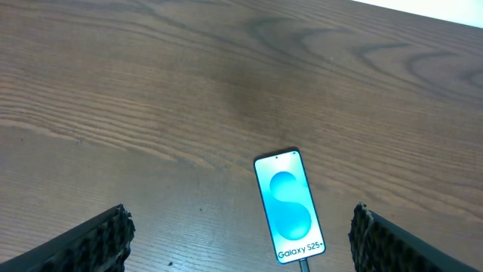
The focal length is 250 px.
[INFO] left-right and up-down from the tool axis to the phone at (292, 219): Right by 2.9 inches, then down by 7.8 inches.
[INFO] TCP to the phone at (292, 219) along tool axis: 7.9 inches.
